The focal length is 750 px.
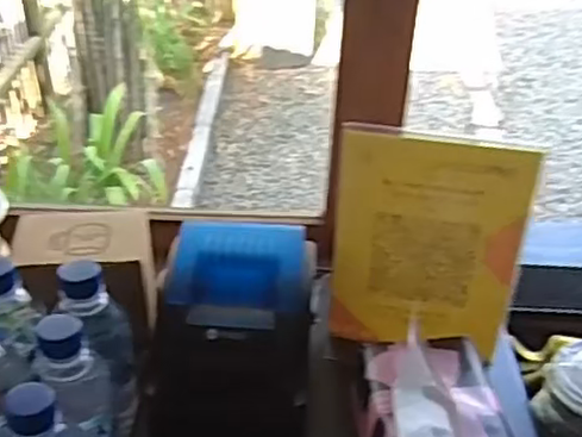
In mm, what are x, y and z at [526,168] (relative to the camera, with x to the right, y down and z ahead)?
(176, -36, 590)

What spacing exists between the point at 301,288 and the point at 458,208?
14.1 cm

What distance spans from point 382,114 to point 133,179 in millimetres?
2087

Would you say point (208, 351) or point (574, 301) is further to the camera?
point (574, 301)

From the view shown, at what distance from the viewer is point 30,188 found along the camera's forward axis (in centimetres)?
235.7

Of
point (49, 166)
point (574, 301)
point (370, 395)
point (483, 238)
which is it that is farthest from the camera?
point (49, 166)

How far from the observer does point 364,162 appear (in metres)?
0.601

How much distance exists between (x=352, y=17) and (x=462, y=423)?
1.332 feet

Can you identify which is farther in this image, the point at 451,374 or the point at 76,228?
the point at 76,228

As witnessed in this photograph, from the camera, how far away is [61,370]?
514 mm

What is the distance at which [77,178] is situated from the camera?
265.7 cm

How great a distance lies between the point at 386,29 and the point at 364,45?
24 millimetres

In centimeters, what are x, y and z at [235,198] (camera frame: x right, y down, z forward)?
(-22.2, -7.5, 296.2)

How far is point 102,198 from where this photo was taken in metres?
2.653

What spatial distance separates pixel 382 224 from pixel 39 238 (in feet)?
0.959

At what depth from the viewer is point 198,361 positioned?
577 millimetres

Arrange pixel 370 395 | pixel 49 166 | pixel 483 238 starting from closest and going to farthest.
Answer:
1. pixel 370 395
2. pixel 483 238
3. pixel 49 166

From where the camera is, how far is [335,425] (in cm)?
62.4

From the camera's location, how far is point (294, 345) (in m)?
0.590

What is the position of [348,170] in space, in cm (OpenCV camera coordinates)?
(4.4, -3.6, 61.1)

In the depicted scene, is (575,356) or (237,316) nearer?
(237,316)

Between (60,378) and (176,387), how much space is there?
95 mm

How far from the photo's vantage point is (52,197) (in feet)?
7.891
